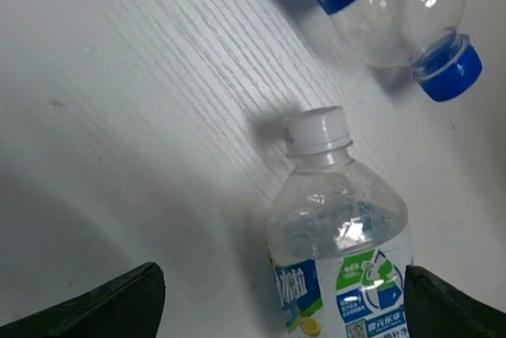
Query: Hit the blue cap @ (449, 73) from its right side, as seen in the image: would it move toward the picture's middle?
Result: yes
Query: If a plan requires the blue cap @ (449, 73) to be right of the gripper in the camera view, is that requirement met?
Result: yes
